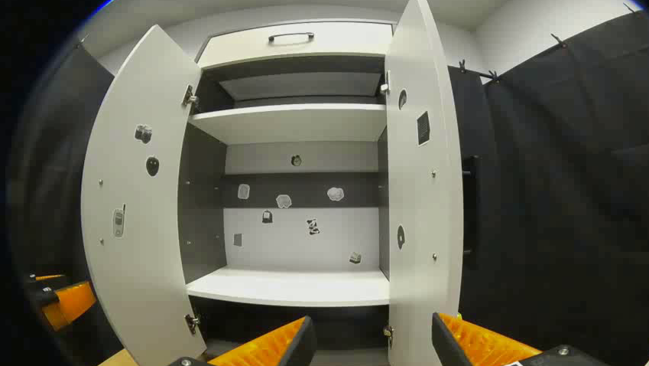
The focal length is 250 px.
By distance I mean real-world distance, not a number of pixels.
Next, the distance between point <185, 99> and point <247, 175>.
14.6in
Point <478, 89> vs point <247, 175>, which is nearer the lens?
point <247, 175>
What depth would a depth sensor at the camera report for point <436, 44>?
9.4in
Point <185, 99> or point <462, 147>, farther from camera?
point <462, 147>
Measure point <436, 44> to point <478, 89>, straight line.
43.9in
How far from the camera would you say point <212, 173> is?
28.0in
